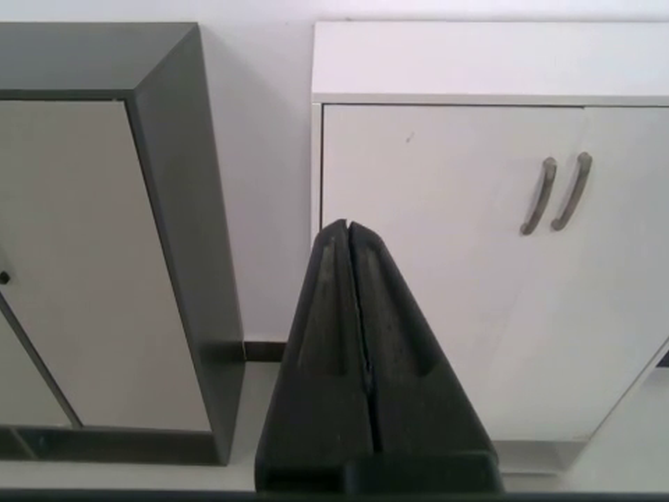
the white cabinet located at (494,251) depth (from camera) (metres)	0.50
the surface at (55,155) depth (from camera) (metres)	0.42
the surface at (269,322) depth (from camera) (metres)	0.95
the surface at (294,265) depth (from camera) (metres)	0.85
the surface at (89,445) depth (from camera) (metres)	0.81
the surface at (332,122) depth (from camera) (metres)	0.40
